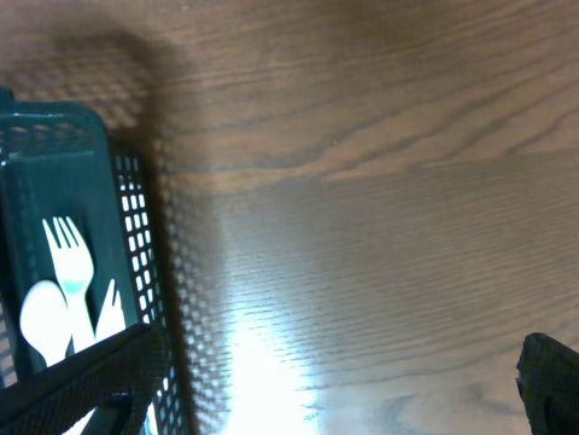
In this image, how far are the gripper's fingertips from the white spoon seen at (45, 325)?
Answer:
Approximately 27.4 centimetres.
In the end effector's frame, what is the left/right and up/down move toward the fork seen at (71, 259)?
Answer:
Left by 18.9 centimetres, down by 7.0 centimetres.
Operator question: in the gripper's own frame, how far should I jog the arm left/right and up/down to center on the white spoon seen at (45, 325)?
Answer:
Left by 20.6 centimetres, down by 11.1 centimetres.
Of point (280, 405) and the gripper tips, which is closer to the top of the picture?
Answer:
The gripper tips.
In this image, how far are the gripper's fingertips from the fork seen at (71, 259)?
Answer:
Approximately 26.0 centimetres.
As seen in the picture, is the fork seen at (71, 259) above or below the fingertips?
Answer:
Above.
